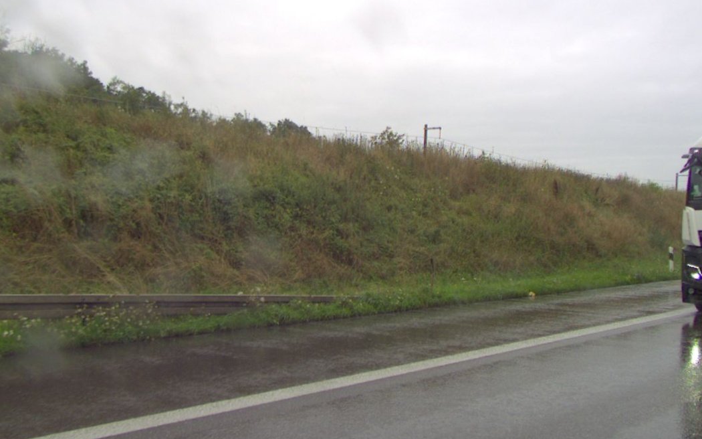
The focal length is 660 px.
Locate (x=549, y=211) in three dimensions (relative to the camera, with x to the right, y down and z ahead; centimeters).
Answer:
(824, -31, 2952)

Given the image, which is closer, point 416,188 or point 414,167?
point 416,188

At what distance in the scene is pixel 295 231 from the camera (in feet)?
56.6

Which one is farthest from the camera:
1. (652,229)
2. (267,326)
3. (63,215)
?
(652,229)

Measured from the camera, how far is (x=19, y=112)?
1561 cm

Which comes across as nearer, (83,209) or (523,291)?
(83,209)

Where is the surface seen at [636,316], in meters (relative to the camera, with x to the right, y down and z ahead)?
(4.94, 1.66, 12.47)

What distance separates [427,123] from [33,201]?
46.5 m

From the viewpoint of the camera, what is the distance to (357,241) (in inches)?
727

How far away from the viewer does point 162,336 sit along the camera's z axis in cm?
927

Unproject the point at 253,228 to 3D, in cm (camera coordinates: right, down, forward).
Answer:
(-248, 22, 1654)

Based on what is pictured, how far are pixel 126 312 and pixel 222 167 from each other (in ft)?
32.8

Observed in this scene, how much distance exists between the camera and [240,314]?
10516mm

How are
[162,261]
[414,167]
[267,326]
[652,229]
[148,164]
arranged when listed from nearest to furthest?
[267,326], [162,261], [148,164], [414,167], [652,229]

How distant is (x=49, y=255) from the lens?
1205cm

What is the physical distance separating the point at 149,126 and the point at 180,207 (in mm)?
4695

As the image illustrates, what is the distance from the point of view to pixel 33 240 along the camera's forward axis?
1234cm

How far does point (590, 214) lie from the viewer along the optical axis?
32135 mm

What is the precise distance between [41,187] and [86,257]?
1.91 m

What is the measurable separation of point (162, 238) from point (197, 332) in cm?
490

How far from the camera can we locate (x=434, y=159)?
28.9 m

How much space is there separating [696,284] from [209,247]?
9605 millimetres

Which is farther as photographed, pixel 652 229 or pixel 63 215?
pixel 652 229
